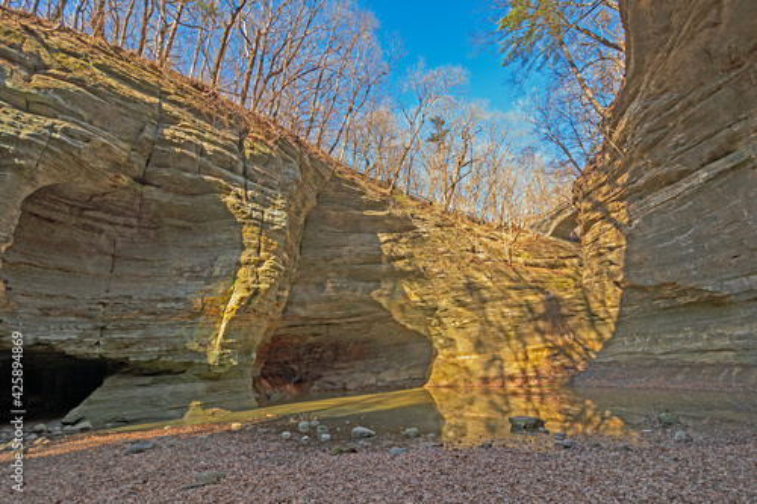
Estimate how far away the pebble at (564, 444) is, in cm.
611.7
